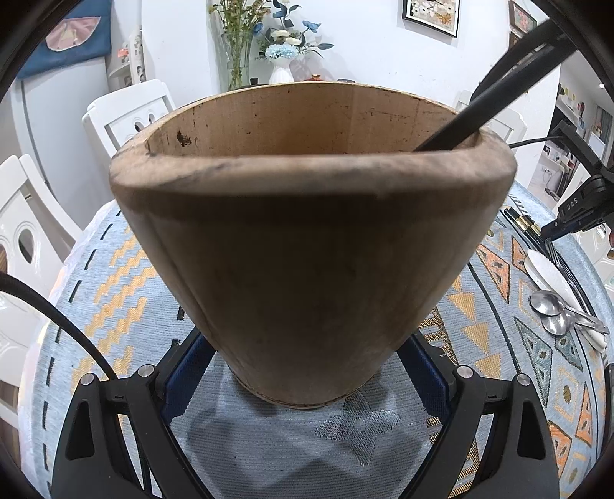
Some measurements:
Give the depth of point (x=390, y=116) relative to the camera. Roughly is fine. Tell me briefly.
About 7 cm from the camera.
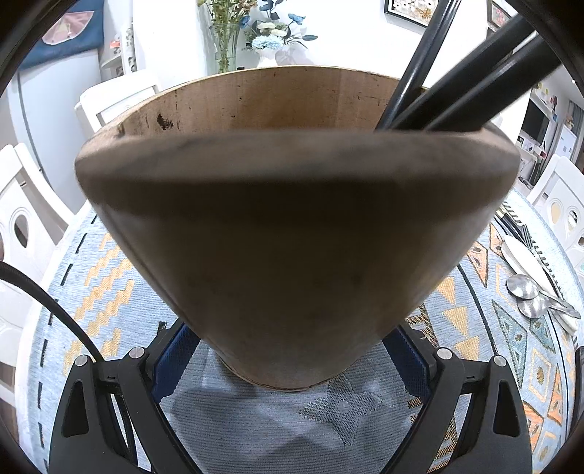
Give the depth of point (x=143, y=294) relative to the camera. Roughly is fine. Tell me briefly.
About 14 cm from the camera.
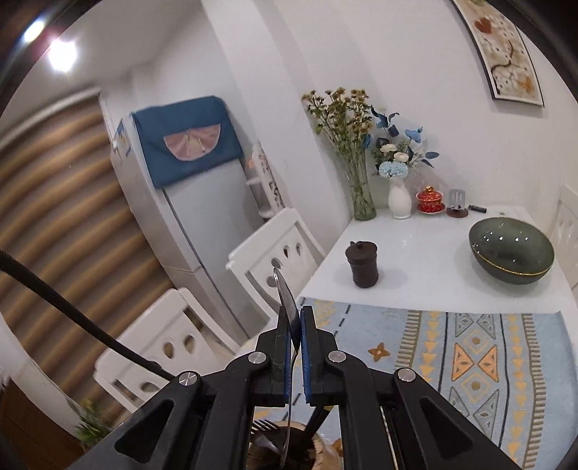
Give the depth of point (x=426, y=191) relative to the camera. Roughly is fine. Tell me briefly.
About 70 cm from the camera.
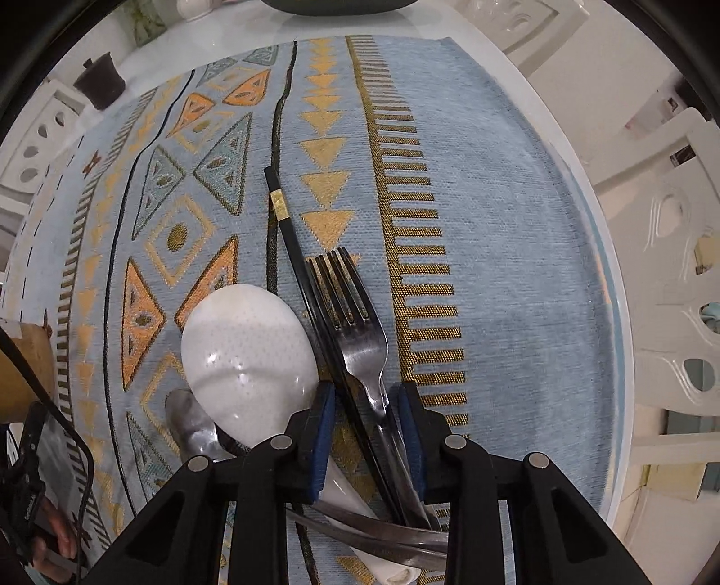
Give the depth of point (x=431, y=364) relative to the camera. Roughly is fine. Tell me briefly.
About 13 cm from the camera.
